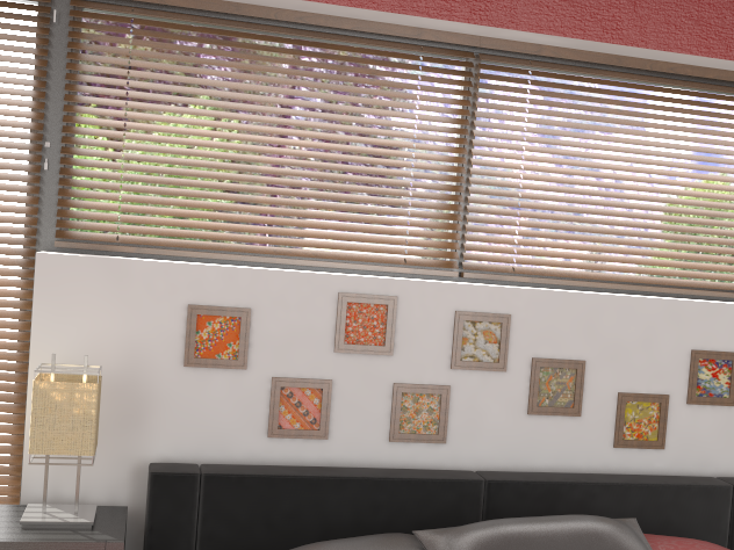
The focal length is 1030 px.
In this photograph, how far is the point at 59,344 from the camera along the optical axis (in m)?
3.25

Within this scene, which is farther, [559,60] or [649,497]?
[559,60]

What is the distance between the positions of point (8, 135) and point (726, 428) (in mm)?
2722

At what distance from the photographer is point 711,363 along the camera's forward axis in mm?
3712

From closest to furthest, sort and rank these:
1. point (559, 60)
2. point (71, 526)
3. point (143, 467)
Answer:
point (71, 526), point (143, 467), point (559, 60)

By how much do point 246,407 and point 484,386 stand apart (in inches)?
32.2

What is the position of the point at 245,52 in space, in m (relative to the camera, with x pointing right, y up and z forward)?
(-0.43, 0.78, 3.67)

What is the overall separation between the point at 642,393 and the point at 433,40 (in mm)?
1480

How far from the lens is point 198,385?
132 inches

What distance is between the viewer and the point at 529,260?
152 inches

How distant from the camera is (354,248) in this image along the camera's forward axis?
12.2 feet

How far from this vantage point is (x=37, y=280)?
324cm

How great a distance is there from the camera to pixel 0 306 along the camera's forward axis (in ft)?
11.4

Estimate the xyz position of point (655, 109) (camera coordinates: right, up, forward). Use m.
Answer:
(1.11, 0.63, 3.92)

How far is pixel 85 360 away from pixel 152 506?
492mm

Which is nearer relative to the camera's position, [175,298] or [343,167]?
[175,298]

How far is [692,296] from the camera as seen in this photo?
4027mm

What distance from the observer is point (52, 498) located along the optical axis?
326cm

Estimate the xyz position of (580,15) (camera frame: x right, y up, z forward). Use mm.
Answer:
(761, 926, 3670)

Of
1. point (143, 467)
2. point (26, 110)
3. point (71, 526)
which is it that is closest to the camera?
point (71, 526)

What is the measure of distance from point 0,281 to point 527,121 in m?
1.94

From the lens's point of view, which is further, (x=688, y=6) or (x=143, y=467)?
(x=688, y=6)

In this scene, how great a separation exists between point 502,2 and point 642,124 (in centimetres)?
76
